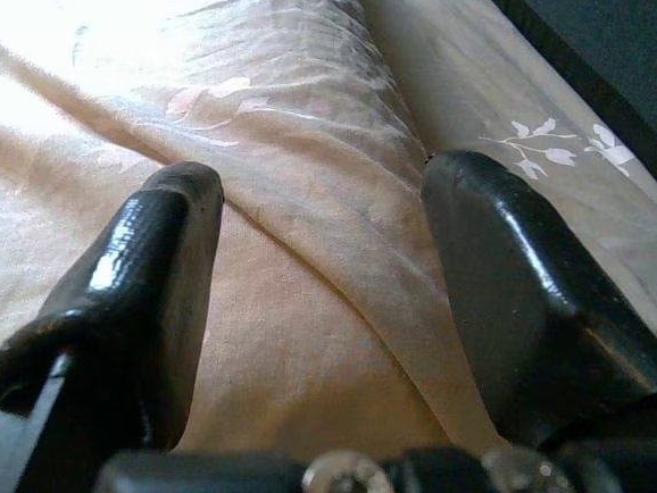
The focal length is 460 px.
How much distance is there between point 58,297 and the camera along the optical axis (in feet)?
0.190

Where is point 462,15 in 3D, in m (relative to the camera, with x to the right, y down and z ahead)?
(0.148, -0.258, 0.509)

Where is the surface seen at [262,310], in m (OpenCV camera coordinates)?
(-0.020, 0.019, 0.137)

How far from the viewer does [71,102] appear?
212mm

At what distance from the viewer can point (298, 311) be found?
0.446 ft

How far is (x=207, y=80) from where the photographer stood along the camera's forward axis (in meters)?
0.221

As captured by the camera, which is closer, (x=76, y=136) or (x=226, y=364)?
(x=226, y=364)

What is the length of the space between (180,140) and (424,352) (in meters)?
0.125

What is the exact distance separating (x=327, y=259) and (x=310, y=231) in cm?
1.4

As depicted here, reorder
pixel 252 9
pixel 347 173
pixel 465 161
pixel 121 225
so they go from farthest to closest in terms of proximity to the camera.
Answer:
pixel 252 9
pixel 347 173
pixel 465 161
pixel 121 225

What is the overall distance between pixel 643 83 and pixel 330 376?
0.351 metres

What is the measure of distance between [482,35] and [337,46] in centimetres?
30.5

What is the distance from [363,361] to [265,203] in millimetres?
65

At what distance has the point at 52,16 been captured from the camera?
321mm

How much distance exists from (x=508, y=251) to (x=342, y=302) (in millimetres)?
78

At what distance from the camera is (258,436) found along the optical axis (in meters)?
0.124

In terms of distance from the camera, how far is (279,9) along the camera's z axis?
26.9 centimetres

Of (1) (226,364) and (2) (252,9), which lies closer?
(1) (226,364)

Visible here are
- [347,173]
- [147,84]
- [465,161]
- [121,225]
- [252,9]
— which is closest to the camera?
[121,225]

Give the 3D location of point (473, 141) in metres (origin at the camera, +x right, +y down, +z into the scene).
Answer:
(0.120, -0.088, 0.385)

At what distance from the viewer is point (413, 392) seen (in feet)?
0.433

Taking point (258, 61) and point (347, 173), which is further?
point (258, 61)

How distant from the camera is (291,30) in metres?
0.252
